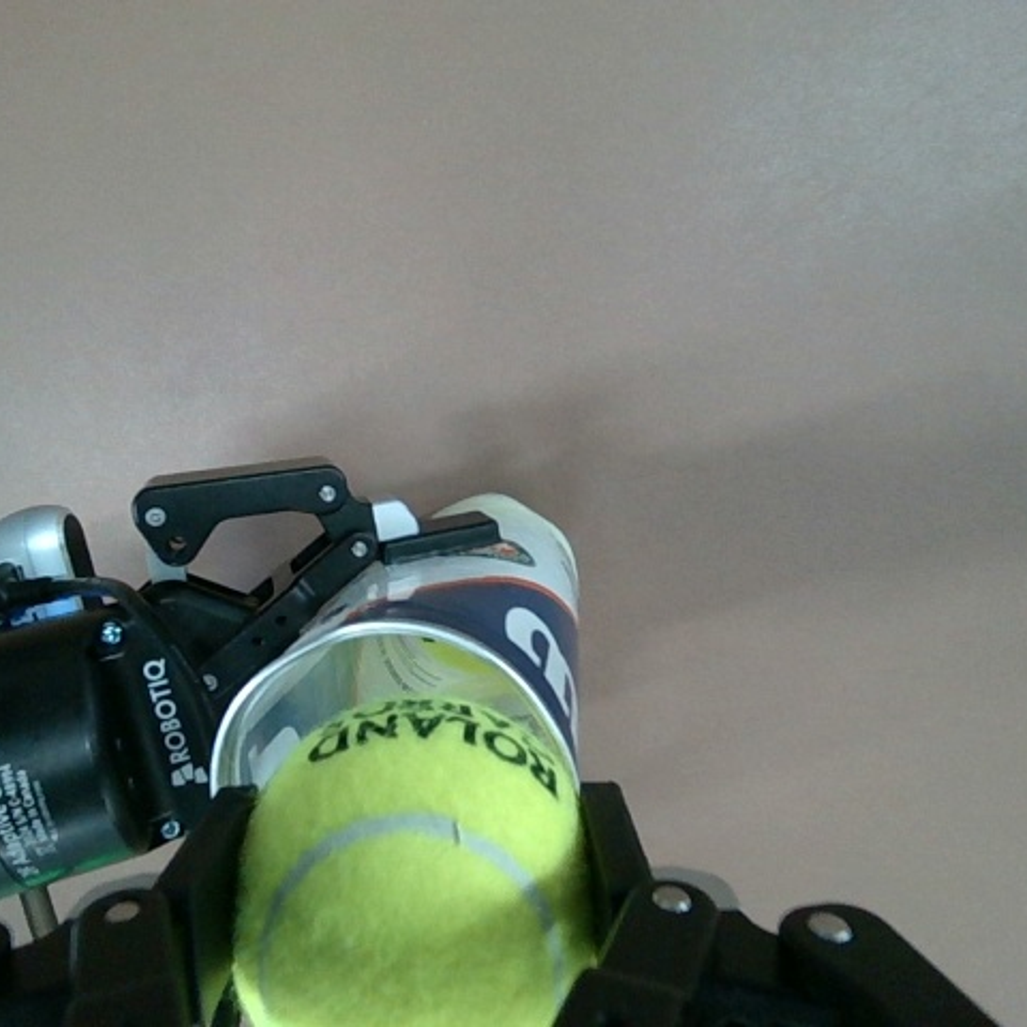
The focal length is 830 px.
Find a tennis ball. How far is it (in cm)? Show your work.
Position in the image: (414, 861)
Edges: (242, 862), (585, 862)
Size in the image = 585 - 242 = 343 px
Actual size ≈ 5.5 cm
Depth = focal length × actual size / size in the image = 830 × 5.5 / 343 = 13.3 cm
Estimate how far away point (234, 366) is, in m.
0.38
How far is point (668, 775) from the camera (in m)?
0.40
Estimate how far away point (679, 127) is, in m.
0.34
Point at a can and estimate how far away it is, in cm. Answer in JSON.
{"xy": [476, 625], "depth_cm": 18.2}
